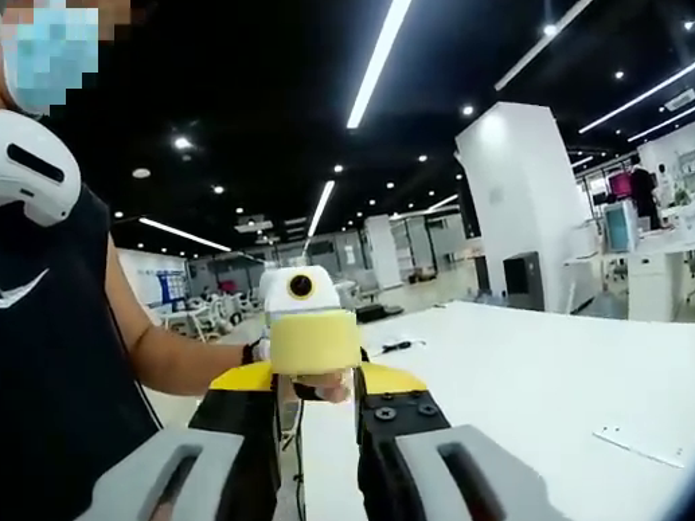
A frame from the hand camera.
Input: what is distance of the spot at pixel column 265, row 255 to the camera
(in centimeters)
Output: 540.6cm
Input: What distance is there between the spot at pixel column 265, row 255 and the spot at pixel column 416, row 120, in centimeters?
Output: 375.5cm
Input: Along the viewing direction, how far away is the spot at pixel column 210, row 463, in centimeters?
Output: 4.7cm
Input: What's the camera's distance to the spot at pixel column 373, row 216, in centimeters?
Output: 546.0cm
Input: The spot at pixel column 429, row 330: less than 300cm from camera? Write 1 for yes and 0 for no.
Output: 1
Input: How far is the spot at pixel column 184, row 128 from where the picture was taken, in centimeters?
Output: 230.2cm
